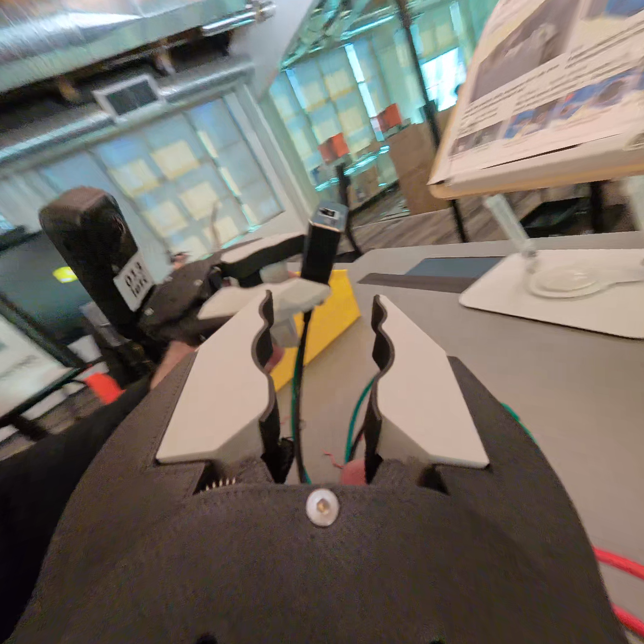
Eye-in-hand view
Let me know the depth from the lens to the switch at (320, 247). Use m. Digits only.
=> 0.17
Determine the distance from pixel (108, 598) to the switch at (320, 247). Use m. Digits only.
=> 0.16
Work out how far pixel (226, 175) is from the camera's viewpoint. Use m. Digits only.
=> 4.87
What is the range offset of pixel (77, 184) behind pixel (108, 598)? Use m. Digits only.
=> 3.91
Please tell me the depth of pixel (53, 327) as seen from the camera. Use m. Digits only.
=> 2.85
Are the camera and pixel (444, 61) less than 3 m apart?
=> nope
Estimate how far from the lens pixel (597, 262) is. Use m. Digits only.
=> 0.37
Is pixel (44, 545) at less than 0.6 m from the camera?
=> yep
